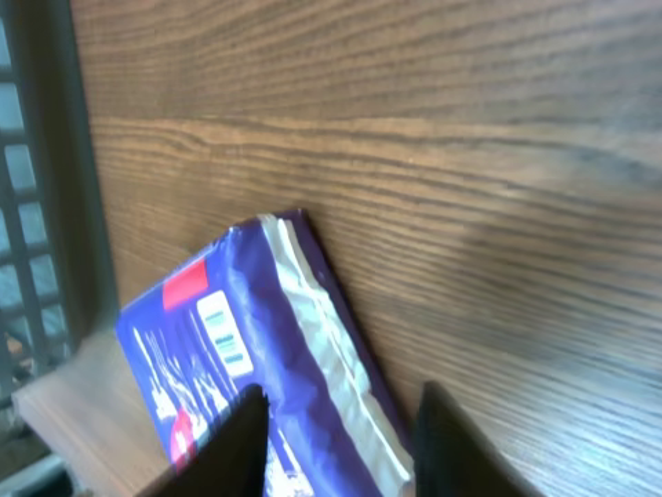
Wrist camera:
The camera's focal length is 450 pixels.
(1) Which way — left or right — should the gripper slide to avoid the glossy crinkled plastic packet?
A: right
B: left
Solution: A
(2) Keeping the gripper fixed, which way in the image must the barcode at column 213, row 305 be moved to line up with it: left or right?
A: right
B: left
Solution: A
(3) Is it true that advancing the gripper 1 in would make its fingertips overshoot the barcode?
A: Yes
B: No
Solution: B
